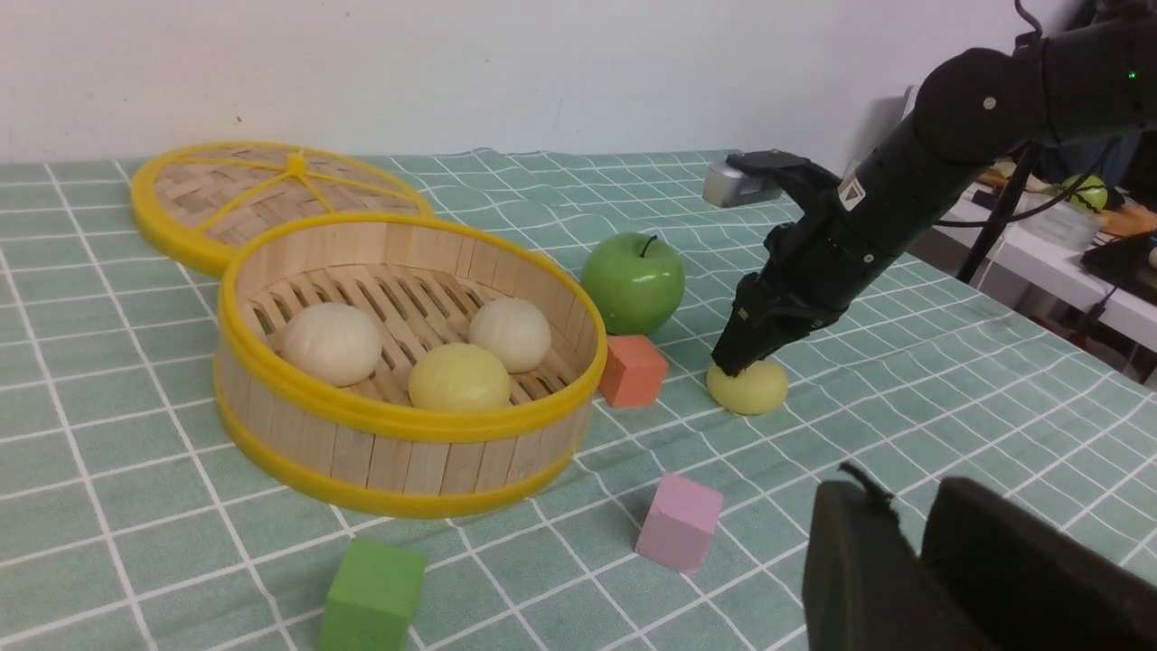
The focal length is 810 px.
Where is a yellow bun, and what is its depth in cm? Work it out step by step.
Location: (748, 394)
Opposite edges: (707, 391), (788, 385)
Size in the image = √((788 - 707)² + (391 - 385)²) = 81 px
Physical size ≈ 5.5 cm
Depth = focal length × physical size / size in the image = 810 × 5.5 / 81 = 55.0 cm
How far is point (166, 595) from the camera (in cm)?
34.8
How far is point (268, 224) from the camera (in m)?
0.58
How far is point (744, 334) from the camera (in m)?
0.54
